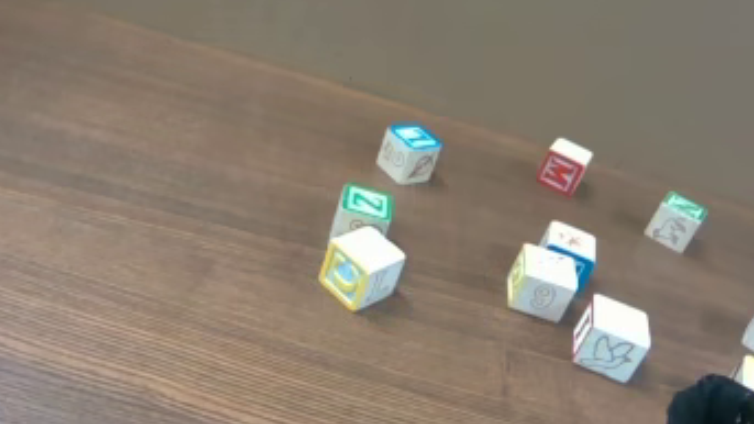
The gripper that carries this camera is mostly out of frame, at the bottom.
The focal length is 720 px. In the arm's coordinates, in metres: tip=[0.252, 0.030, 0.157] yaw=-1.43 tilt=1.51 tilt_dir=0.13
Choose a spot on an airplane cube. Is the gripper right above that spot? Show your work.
Airplane cube: at (614, 328)
Going straight down, the gripper lands: below the image
Gap right in the image ≈ 0.182 m
Gap up in the image ≈ 0.218 m
Image right, in the arm's axes = (cos(yaw), sin(yaw)) = (cos(-1.43), sin(-1.43)) = (0.140, -0.990)
Image up, in the arm's axes = (-sin(yaw), cos(yaw)) = (0.990, 0.140)
Move = gap right × image right + gap up × image up = 0.182 × (0.140, -0.990) + 0.218 × (0.990, 0.140) = (0.241, -0.150) m
New position = tip + move = (0.252, 0.030) + (0.241, -0.150) = (0.493, -0.120) m
Distance to move = √(0.241² + (-0.150)²) = 0.284 m
Lined up (within 0.02 m)? 0.284 ≥ 0.02, so no
